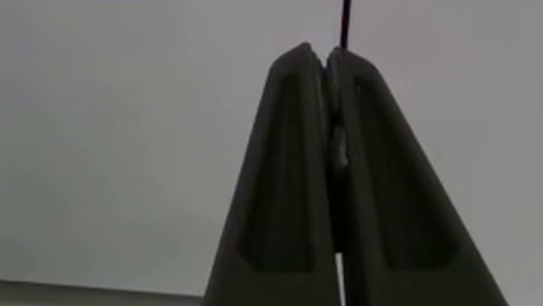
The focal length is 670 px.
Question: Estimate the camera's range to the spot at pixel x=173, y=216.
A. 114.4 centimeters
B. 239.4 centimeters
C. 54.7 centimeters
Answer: C

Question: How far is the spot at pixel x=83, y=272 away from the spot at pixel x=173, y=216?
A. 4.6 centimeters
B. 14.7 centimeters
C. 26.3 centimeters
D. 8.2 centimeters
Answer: B

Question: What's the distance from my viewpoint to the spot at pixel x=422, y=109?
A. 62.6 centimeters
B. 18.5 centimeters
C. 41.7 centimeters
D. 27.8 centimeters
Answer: C

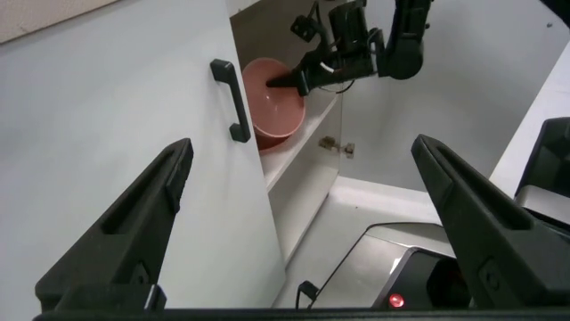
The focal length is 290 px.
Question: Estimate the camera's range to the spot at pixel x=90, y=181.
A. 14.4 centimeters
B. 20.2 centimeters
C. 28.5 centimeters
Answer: B

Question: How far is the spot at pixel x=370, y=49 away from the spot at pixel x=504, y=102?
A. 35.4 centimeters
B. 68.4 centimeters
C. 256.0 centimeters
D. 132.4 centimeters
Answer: A

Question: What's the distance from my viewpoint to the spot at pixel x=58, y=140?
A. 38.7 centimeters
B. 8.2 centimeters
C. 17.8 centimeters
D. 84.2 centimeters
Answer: C

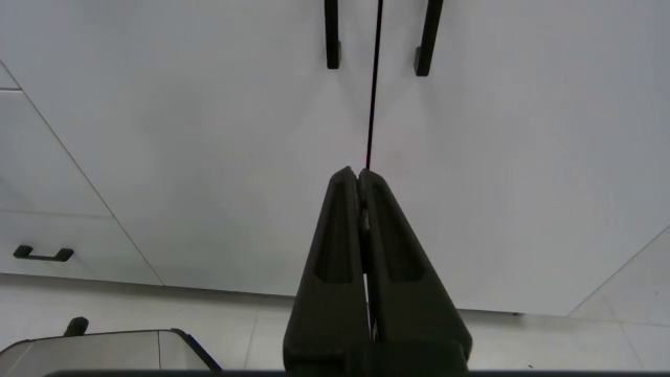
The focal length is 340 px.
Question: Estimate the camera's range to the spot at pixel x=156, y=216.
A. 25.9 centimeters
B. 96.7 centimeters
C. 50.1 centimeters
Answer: C

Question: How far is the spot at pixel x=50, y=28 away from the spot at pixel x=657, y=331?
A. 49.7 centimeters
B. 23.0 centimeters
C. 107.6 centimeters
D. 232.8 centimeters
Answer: C

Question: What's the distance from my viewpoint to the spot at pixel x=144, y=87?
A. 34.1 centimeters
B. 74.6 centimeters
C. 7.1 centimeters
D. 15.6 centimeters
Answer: A

